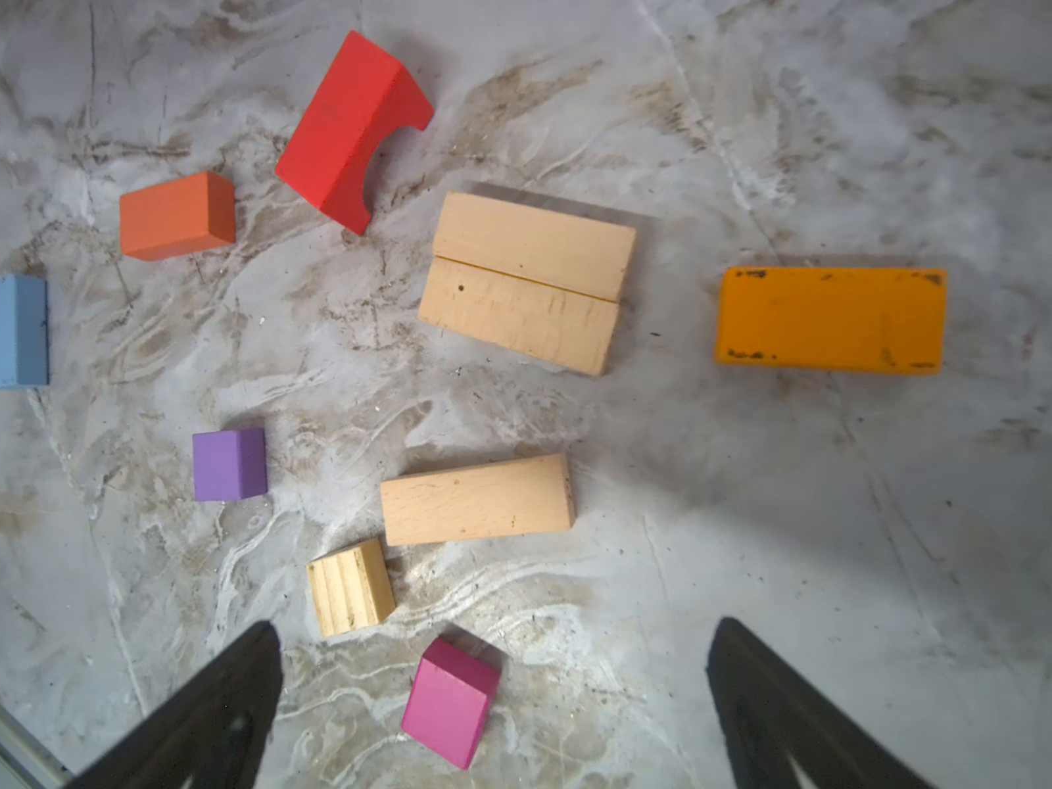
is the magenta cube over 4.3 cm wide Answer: no
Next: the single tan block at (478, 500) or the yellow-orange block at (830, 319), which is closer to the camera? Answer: the yellow-orange block
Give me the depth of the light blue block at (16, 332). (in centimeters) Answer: 25.2 cm
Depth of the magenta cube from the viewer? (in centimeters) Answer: 16.8 cm
